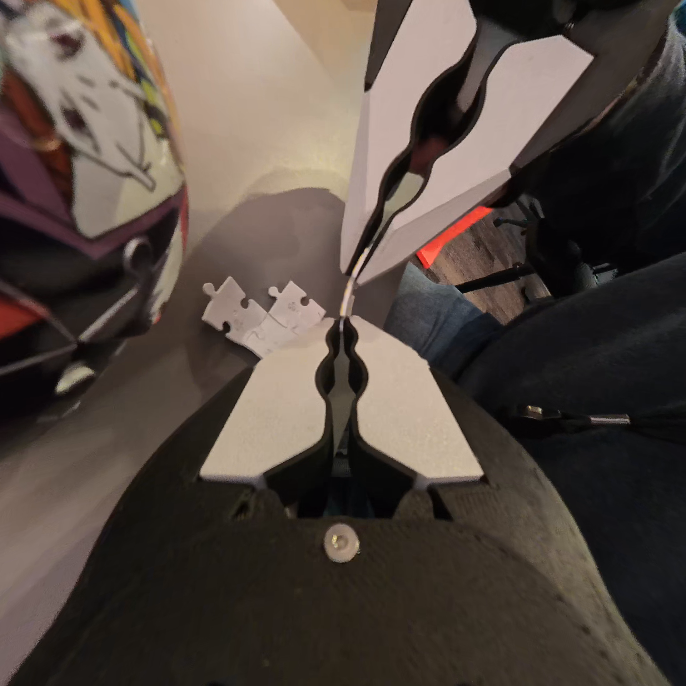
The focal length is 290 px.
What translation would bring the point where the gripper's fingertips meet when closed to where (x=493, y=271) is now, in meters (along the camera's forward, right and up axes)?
(1.836, 1.035, 0.480)

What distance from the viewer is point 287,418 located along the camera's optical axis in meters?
0.08

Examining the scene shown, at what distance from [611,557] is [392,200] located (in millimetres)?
263

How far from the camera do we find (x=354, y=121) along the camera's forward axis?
0.24 meters

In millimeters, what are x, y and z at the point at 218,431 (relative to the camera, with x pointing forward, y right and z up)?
(73, -32, -22)

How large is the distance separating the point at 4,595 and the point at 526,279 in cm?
262.2

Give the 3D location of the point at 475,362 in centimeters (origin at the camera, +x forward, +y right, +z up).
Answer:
(26.2, 12.0, -1.8)

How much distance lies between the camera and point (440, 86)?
4.06 inches

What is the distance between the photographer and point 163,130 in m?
0.05

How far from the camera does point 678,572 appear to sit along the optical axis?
0.12m

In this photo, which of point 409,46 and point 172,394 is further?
point 172,394

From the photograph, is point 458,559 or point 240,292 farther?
point 240,292

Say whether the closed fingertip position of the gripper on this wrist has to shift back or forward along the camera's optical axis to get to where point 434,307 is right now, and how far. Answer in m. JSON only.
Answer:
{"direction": "forward", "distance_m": 0.179}

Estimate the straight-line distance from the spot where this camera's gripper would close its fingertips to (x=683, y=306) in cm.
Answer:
21.0

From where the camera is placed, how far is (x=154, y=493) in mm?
60

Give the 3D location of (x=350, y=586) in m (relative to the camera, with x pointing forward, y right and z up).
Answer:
(0.044, 0.001, -0.037)

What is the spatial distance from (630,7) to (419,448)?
151 millimetres

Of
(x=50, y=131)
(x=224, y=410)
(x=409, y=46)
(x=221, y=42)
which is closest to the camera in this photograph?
(x=50, y=131)

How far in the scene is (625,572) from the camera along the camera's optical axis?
0.12 m

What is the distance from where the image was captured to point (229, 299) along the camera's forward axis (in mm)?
144

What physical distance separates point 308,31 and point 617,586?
0.39 meters

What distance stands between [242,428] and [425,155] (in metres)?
0.15

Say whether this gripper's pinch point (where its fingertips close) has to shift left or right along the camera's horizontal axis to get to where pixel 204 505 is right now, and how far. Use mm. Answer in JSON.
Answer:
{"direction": "left", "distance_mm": 28}

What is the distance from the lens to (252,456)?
0.220 feet

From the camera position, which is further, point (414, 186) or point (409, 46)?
point (414, 186)

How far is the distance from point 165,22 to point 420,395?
0.23 m

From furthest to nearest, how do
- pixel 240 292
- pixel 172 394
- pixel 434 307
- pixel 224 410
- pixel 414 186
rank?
pixel 434 307, pixel 414 186, pixel 240 292, pixel 172 394, pixel 224 410
